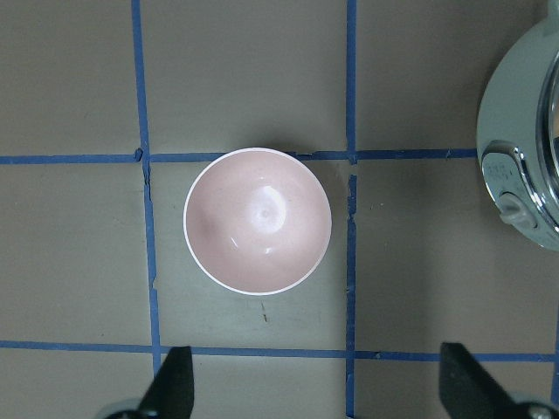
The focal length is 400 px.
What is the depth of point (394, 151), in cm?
44.8
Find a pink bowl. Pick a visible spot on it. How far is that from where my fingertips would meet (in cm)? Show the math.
Where the fingertips would meet: at (313, 355), depth ~ 16.0 cm
Pink bowl: at (258, 218), depth ~ 46.6 cm
Forward = object depth - fingertip depth = 46.6 - 16.0 = 30.6 cm
Right of the fingertips ~ -4.0 cm
Down from the fingertips ~ -4.7 cm
Total distance = sqrt(forward**2 + right**2 + down**2) = sqrt(30.6**2 + (-4.0)**2 + (-4.7)**2) = 31.2 cm
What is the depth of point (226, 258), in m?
0.449
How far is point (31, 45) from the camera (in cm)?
46.5
